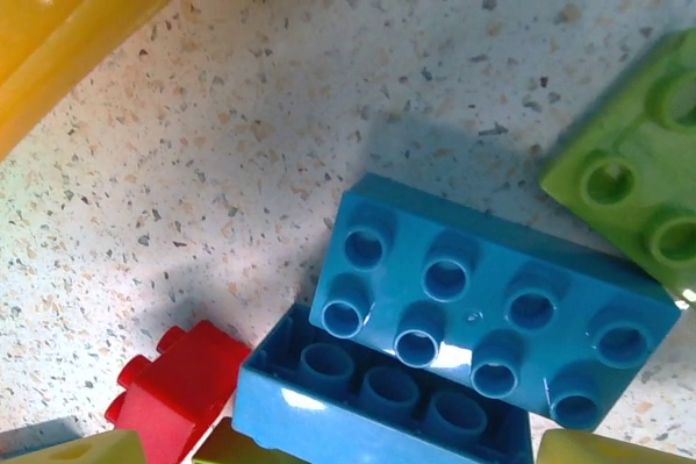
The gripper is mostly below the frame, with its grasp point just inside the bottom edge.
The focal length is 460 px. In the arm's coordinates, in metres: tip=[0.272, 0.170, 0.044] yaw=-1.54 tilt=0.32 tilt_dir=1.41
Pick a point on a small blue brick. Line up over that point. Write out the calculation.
Small blue brick: pixel (445, 450)
Going straight down, the gripper lands at: (345, 440)
Error right in the image: about 0.020 m
Error up in the image: about 0.002 m
Image right, in the arm's axes = (cos(yaw), sin(yaw)) = (cos(-1.54), sin(-1.54)) = (0.031, -1.000)
Image up, in the arm's axes = (-sin(yaw), cos(yaw)) = (1.000, 0.031)
Move = error right * image right + error up * image up = 0.020 * (0.031, -1.000) + 0.002 * (1.000, 0.031) = (0.003, -0.020) m
Goal = tip + move = (0.272, 0.170) + (0.003, -0.020) = (0.275, 0.150) m
Length of the move = sqrt(0.003^2 + (-0.020)^2) = 0.02022 m
Lined up before the move (within 0.02 m)? 0.02022 >= 0.02, so no
